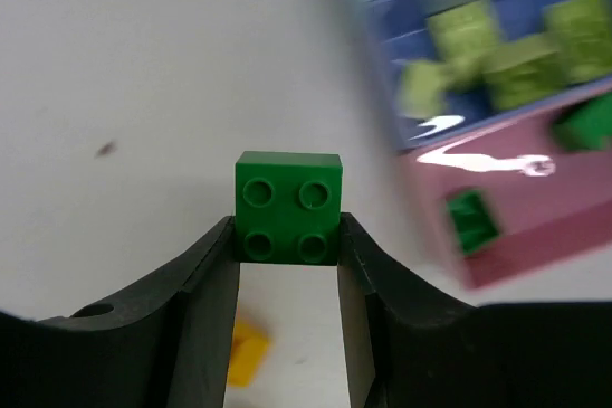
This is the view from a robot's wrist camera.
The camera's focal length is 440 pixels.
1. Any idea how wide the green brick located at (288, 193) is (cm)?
3 cm.
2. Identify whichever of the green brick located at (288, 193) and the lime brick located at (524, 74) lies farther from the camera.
The lime brick.
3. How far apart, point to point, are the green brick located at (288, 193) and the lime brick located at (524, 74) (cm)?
19 cm.
